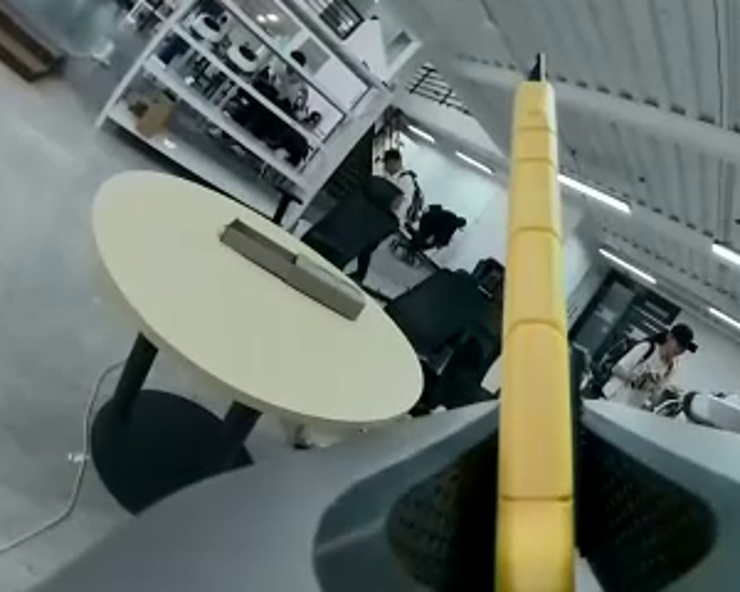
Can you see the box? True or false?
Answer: true
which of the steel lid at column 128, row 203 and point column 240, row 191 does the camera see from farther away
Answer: not in the image
